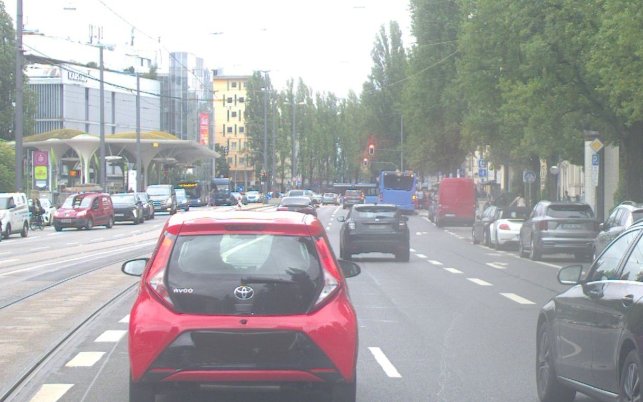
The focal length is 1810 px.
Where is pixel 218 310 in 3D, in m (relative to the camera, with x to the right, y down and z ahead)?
(-0.69, 0.73, 12.06)

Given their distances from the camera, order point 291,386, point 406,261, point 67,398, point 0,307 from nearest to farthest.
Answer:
1. point 291,386
2. point 67,398
3. point 0,307
4. point 406,261

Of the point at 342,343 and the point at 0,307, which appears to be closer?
the point at 342,343

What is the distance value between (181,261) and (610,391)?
302 cm

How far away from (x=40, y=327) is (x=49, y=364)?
479 centimetres

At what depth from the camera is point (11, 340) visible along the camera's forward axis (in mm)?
19543

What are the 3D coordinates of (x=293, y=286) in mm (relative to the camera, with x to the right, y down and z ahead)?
(-188, 572, 12130)

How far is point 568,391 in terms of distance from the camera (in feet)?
43.6

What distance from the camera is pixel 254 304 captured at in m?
12.0

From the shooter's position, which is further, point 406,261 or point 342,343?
point 406,261

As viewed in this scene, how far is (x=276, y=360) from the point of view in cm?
1203

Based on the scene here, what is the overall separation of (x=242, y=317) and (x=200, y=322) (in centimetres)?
35

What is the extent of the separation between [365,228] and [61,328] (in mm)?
25684

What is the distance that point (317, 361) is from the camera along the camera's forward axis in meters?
12.1

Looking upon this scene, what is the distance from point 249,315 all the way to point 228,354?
0.29 metres

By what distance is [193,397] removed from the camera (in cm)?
1243

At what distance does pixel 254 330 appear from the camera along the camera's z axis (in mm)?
12042

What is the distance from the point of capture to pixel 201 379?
38.6 feet

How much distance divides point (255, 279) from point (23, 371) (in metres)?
4.84

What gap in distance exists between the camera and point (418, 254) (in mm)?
47344

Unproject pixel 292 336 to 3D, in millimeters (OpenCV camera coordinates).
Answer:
(-196, 896, 12053)

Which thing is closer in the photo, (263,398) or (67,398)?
(263,398)

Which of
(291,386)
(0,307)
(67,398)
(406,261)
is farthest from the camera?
(406,261)
